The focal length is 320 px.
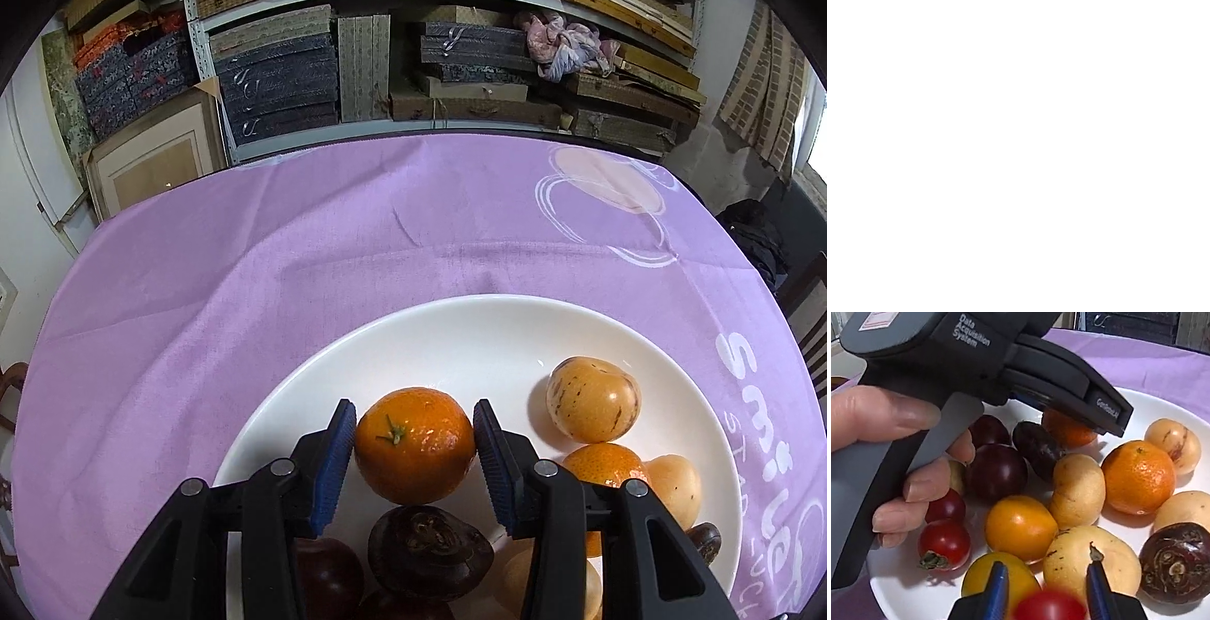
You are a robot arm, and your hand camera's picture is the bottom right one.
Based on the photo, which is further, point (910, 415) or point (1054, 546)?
point (1054, 546)

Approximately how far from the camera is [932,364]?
0.10 meters

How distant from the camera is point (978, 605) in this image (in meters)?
0.09

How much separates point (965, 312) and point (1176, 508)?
5.60 inches

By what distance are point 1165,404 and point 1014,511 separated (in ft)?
0.56

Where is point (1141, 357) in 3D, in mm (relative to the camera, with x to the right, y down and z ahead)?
(176, -164, 427)

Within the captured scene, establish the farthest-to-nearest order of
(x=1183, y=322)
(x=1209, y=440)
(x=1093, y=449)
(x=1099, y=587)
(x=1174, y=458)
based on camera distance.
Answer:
(x=1183, y=322)
(x=1093, y=449)
(x=1209, y=440)
(x=1174, y=458)
(x=1099, y=587)

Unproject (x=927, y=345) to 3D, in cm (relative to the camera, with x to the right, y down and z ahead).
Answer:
(-2.8, -3.7, 8.8)

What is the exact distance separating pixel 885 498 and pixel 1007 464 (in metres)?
0.09

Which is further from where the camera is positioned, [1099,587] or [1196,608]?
[1196,608]

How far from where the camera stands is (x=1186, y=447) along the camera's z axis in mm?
189

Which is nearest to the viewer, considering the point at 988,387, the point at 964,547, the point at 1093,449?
the point at 988,387

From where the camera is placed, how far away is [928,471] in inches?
5.40

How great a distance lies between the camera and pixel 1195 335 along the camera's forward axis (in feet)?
3.36

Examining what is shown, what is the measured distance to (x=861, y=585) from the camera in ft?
0.61

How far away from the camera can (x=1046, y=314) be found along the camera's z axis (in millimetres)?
117

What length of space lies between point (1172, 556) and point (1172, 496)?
0.05m

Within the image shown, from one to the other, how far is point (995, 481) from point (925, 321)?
0.414ft

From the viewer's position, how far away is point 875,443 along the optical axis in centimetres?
11.4

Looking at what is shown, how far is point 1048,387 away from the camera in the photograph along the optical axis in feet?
0.39

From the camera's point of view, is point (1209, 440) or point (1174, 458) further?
point (1209, 440)

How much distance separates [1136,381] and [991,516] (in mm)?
286

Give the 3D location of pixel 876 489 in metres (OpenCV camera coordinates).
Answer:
(-0.059, 0.008, 0.120)
